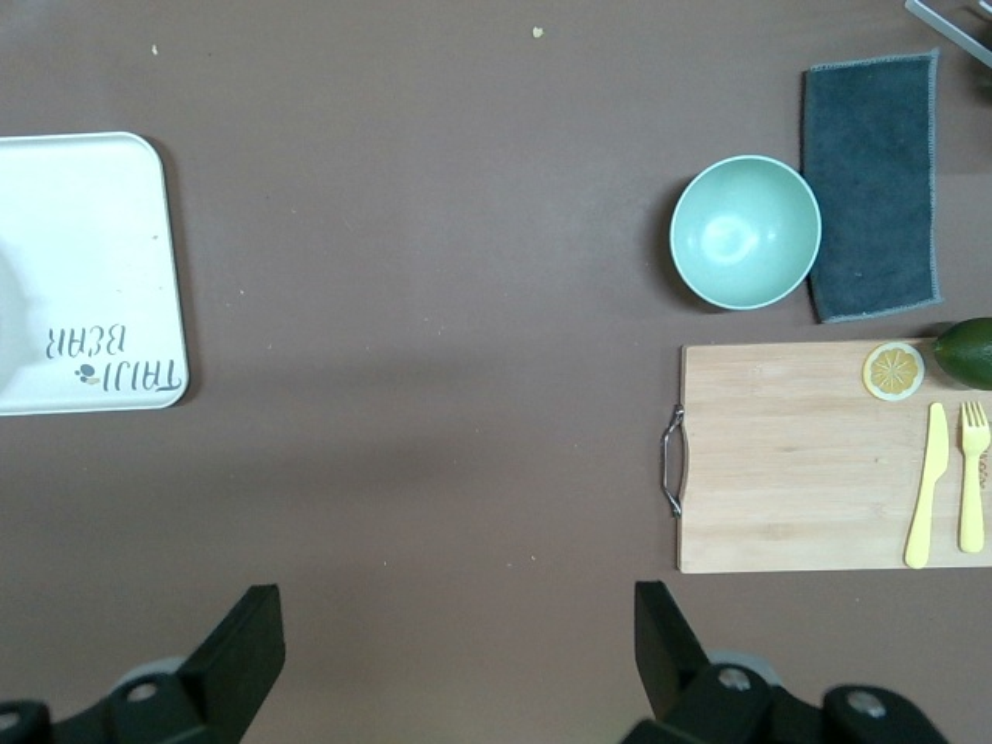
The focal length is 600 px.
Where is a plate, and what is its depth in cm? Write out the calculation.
Location: (90, 318)
Edges: (82, 135), (95, 409)
Apparent size = sqrt((95 - 82)^2 + (409 - 135)^2) = 274 px
Real size ≈ 26.8 cm
Depth = focal length * real size / apparent size = 600 * 26.8 / 274 = 58.7 cm
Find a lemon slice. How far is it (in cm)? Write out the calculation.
Location: (893, 368)
Edges: (862, 372), (923, 372)
Apparent size = 923 - 862 = 61 px
Real size ≈ 5.9 cm
Depth = focal length * real size / apparent size = 600 * 5.9 / 61 = 58.0 cm
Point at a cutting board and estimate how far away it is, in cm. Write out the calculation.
Location: (803, 465)
Edges: (832, 343), (837, 569)
Apparent size = sqrt((837 - 832)^2 + (569 - 343)^2) = 226 px
Real size ≈ 23.6 cm
Depth = focal length * real size / apparent size = 600 * 23.6 / 226 = 62.7 cm
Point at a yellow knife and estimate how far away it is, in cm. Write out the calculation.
Location: (935, 461)
Edges: (916, 568), (943, 409)
Apparent size = sqrt((943 - 916)^2 + (568 - 409)^2) = 161 px
Real size ≈ 16.7 cm
Depth = focal length * real size / apparent size = 600 * 16.7 / 161 = 62.2 cm
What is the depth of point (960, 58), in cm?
55.2
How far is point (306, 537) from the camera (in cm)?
62.9
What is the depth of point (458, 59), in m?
0.557
